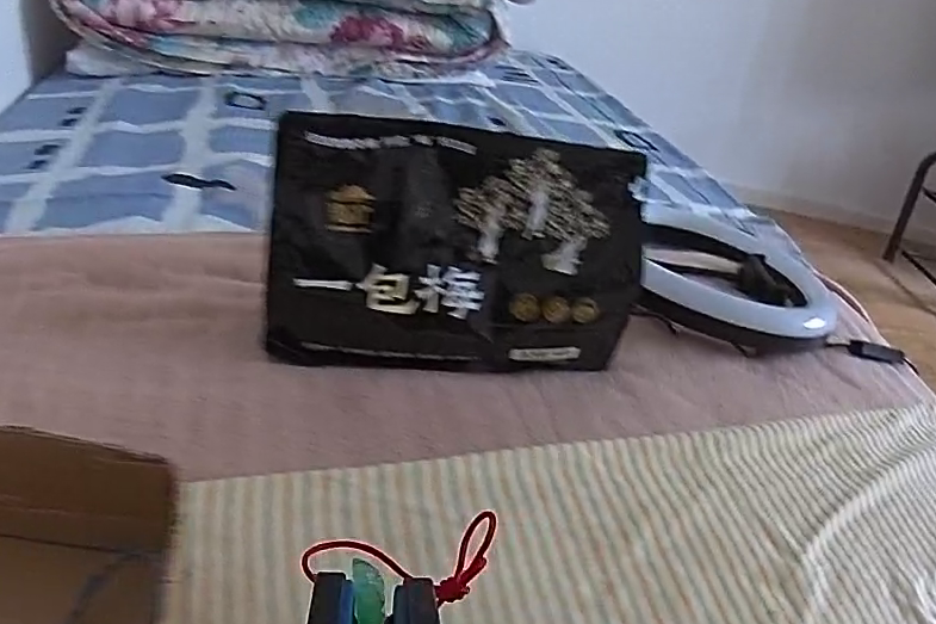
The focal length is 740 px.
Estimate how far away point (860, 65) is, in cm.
155.4
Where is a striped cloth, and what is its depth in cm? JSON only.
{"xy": [664, 615], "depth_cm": 32.5}
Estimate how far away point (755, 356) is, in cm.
52.8
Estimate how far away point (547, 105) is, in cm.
112.5
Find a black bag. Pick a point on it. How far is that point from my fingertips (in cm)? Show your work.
Where the fingertips would meet: at (366, 601), depth ≈ 13.1 cm
Black bag: at (456, 251), depth ≈ 43.2 cm
Ahead = object depth - fingertip depth = 43.2 - 13.1 = 30.1 cm
Right of the fingertips ≈ 5.3 cm
Down from the fingertips ≈ -13.0 cm
Straight-line distance = sqrt(ahead^2 + right^2 + down^2) = sqrt(30.1^2 + 5.3^2 + (-13.0)^2) = 33.2 cm
